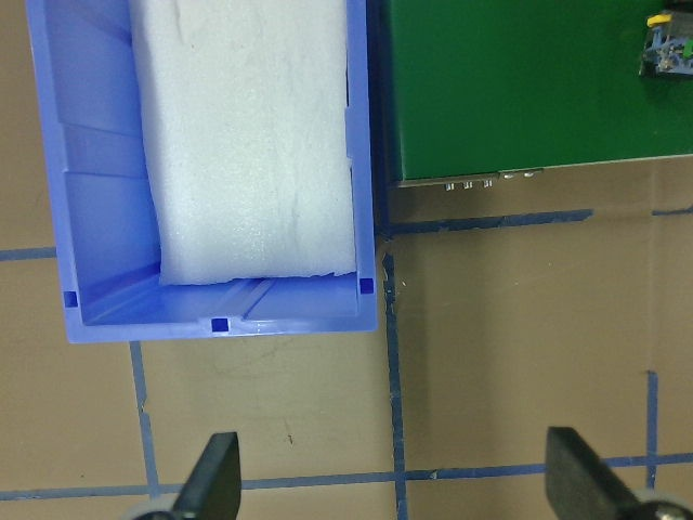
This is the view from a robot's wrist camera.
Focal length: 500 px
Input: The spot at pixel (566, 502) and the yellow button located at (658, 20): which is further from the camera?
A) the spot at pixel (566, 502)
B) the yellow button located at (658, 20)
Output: B
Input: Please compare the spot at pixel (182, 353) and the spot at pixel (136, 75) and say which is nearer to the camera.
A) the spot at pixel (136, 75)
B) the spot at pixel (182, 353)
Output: A
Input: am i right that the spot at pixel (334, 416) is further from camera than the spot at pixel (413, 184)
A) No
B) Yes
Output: B
